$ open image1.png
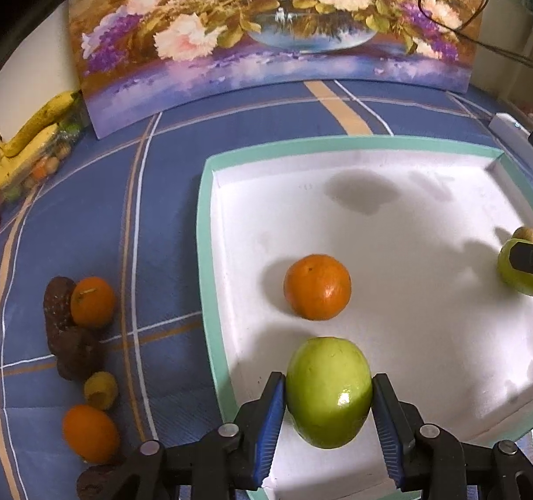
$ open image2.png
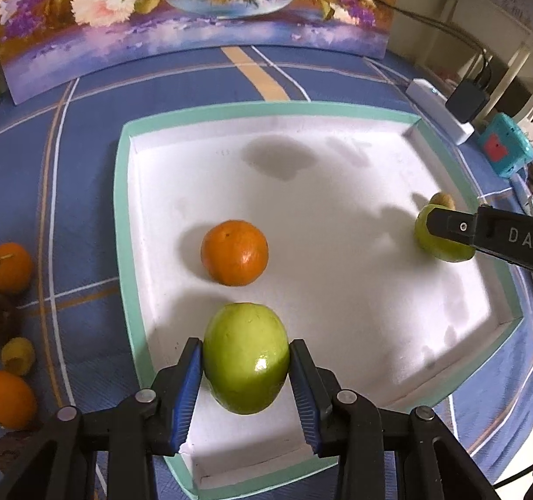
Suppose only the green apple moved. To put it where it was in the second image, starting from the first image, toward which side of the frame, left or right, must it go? Left.
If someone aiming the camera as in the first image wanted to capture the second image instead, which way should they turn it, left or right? Right.
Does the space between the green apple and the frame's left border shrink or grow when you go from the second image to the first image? Grow.
